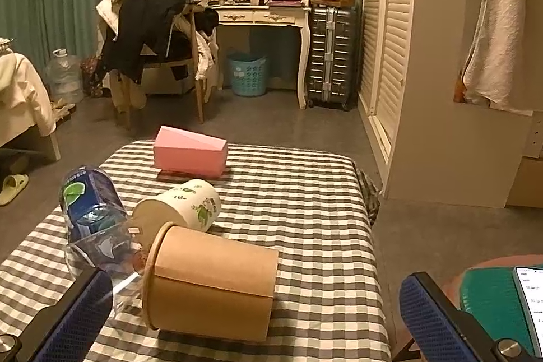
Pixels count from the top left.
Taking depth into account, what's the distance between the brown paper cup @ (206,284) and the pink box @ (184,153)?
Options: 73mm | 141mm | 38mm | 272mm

272mm

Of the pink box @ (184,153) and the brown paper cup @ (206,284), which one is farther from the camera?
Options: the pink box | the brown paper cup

the pink box

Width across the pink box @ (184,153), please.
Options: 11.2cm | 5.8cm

5.8cm

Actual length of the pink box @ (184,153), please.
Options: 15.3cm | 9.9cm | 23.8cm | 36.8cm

9.9cm

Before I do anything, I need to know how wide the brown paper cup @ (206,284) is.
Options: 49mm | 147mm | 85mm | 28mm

85mm

